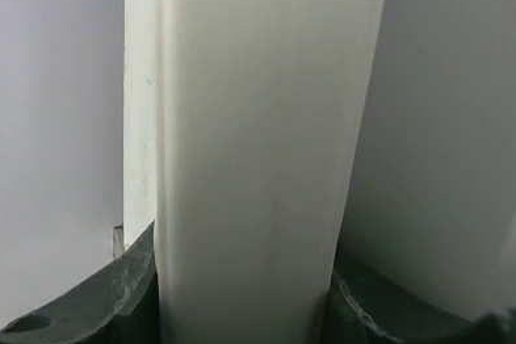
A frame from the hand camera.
The horizontal offset in the image from the tool tip to the power strip seen at 263,96 is four millimetres right.
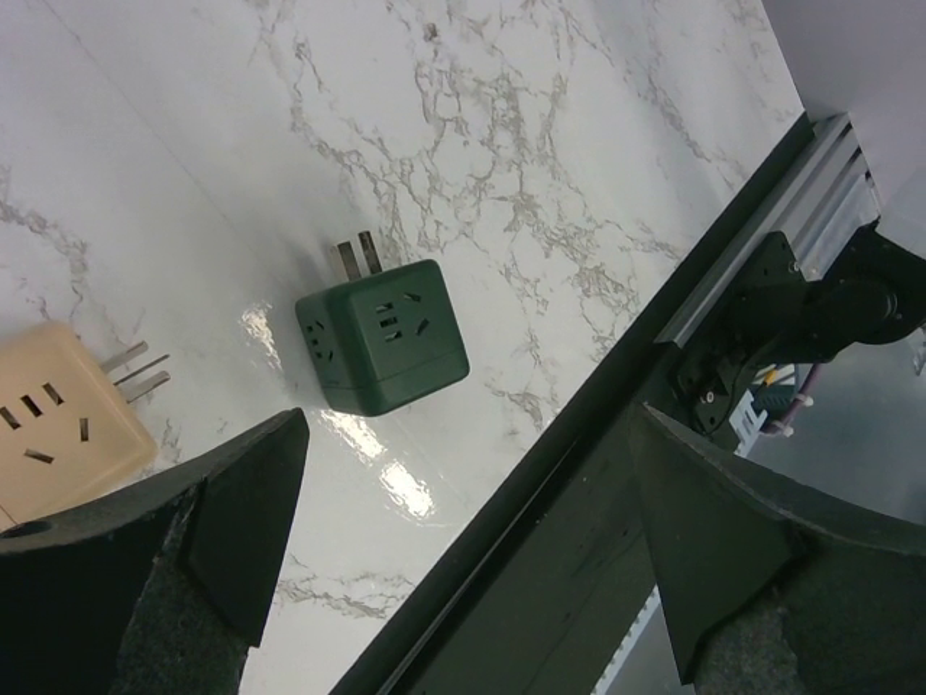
The horizontal offset in the image from the tool tip to the black rail is seventy-two millimetres right.
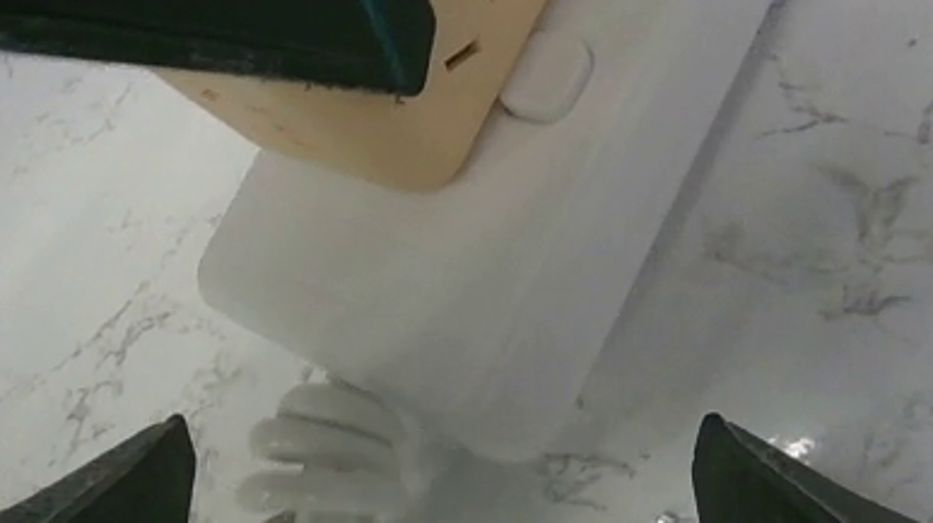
The horizontal offset in the image from the tool tip to the plug seen at 493,39 is nine millimetres right.
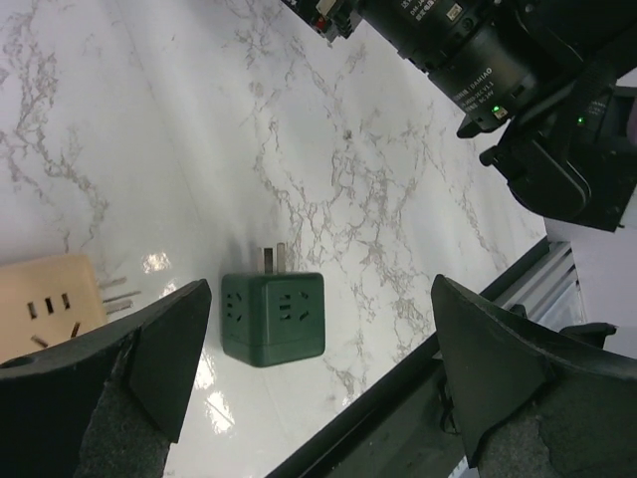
The horizontal offset in the image from the tool tip to the green plug cube is twenty-nine millimetres left.
